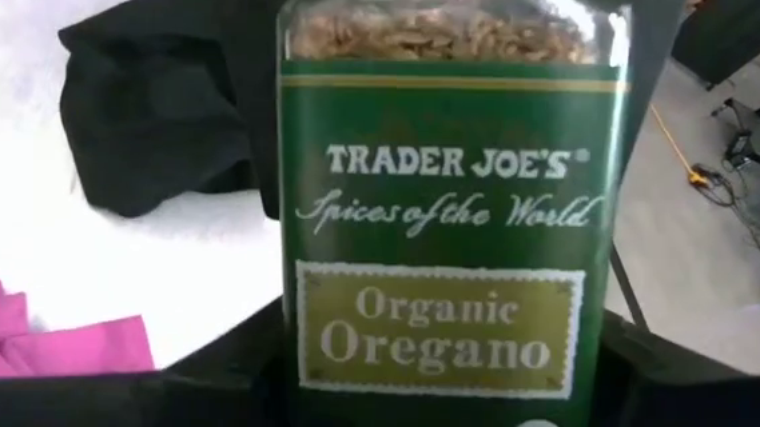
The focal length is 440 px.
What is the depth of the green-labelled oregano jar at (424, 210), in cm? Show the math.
True size ≈ 4.5 cm
Edges: (282, 210), (613, 210)
Apparent size = 613 − 282 = 331 px
Depth = focal length × true size ÷ apparent size = 440 × 4.5 ÷ 331 = 6.0 cm
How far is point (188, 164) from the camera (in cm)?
33.0
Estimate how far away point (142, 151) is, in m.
0.31
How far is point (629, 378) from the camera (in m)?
0.06
